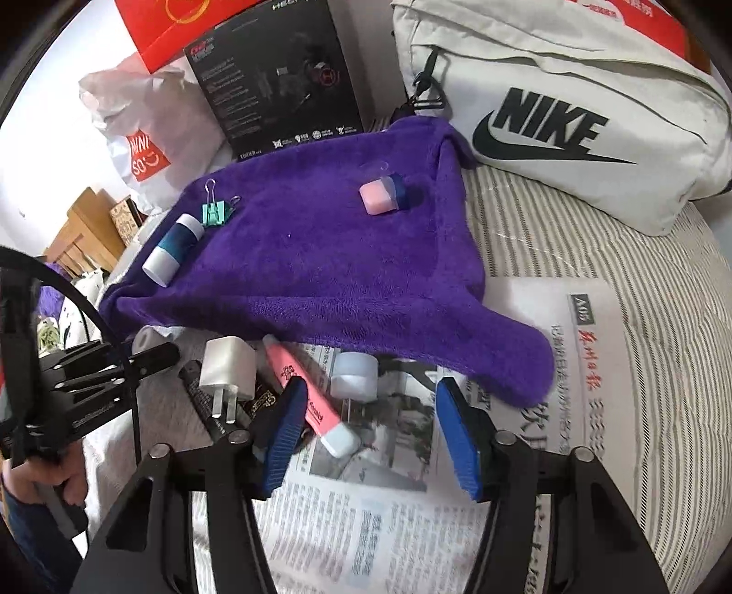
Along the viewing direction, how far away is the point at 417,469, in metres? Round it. 0.12 metres
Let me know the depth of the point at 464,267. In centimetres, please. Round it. 13 centimetres
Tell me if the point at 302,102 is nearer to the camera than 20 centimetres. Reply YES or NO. NO
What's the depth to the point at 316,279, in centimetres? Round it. 19 centimetres
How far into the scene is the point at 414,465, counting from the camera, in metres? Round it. 0.12 metres
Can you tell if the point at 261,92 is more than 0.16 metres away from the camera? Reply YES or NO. YES
